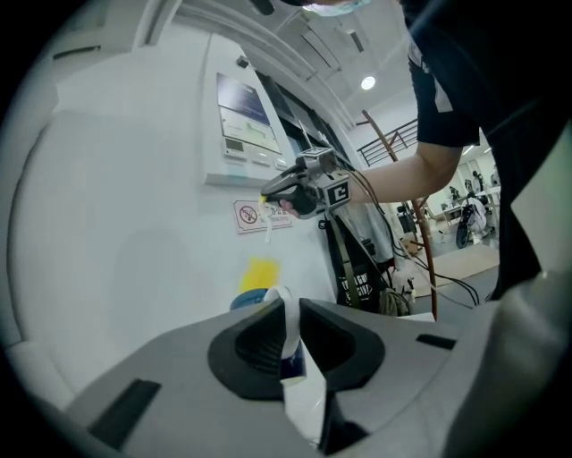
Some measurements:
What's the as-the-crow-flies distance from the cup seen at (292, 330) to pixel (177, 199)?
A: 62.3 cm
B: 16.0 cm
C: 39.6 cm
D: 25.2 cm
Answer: C
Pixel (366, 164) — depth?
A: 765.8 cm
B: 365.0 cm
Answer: B
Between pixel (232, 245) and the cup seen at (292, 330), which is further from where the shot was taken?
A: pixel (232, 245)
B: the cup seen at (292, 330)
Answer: A
